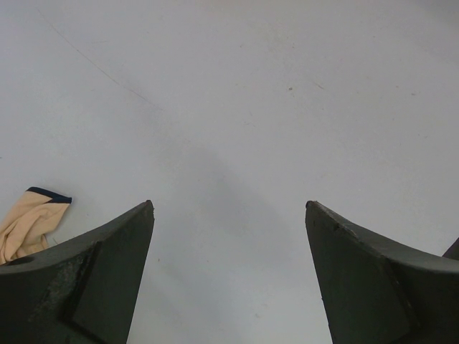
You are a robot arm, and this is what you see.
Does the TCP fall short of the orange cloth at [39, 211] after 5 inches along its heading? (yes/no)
no
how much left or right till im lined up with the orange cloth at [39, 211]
21.1 centimetres left
